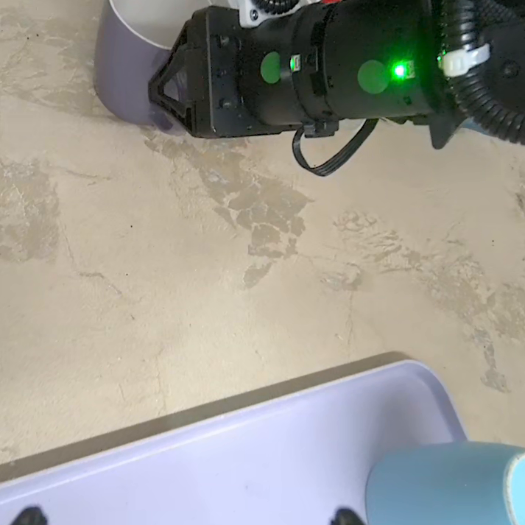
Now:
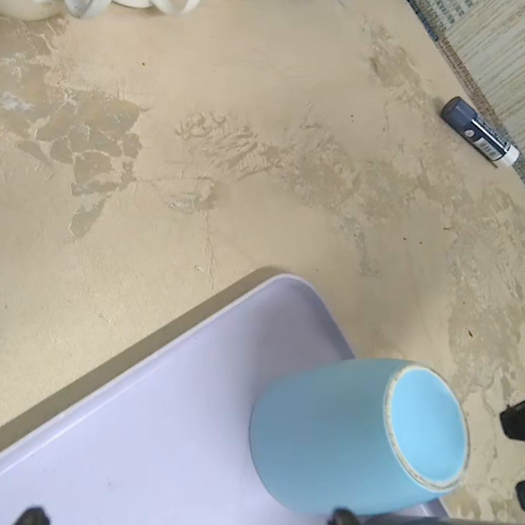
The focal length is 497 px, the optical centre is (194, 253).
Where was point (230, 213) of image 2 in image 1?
[371, 298]
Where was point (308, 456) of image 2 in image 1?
[422, 514]
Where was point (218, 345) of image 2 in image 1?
[348, 404]
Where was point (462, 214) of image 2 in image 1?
out of view
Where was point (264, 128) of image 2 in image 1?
[409, 235]
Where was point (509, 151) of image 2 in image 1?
out of view
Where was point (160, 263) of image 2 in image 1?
[308, 324]
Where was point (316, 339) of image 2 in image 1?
[436, 427]
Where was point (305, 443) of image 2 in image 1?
[420, 502]
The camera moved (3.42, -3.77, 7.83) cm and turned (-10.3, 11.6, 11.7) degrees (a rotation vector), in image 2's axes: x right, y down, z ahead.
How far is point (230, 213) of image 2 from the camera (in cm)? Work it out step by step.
In image 1: (371, 298)
Lens distortion: small
With the camera's turn undone = (371, 298) rotated by (10.3, -11.6, -11.7) degrees = (261, 183)
Shift in x = 261 - 230 = 31 px
Pixels from centre = 261 - 194 = 67 px
Depth = (focal length * move right - pixels from centre * move ahead) / shift = (497 * 3.42 - 67 * 7.83) / 31 = (1699.74 - 524.61) / 31 = 1175.13 / 31 = 37.9 cm
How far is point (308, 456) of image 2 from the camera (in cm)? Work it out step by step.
In image 1: (422, 514)
Lens distortion: small, but non-square pixels can throw off triangulation
Depth ~ 27.4 cm
